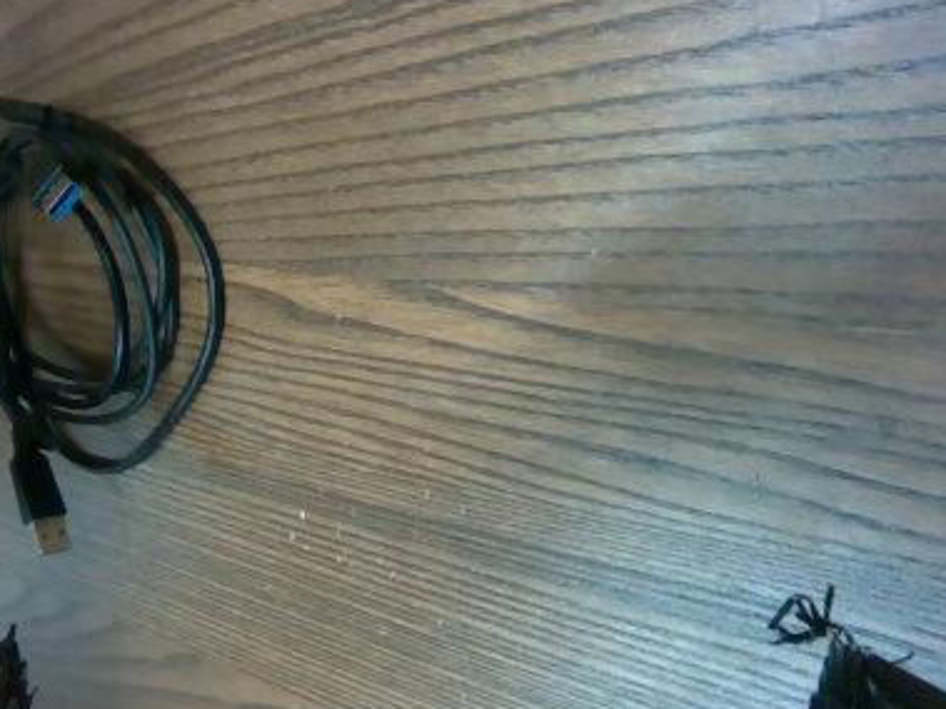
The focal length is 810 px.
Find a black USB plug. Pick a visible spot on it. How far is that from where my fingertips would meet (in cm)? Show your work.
Where the fingertips would meet: at (423, 685), depth ≈ 9.5 cm
Black USB plug: at (36, 483), depth ≈ 29.6 cm
Ahead = object depth - fingertip depth = 29.6 - 9.5 = 20.1 cm
Right of the fingertips ≈ -14.2 cm
Down from the fingertips ≈ 0.0 cm
Total distance = sqrt(ahead^2 + right^2 + down^2) = sqrt(20.1^2 + (-14.2)^2 + 0.0^2) = 24.6 cm
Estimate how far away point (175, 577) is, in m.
0.33
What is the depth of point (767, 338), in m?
0.19
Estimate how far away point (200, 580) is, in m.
0.32
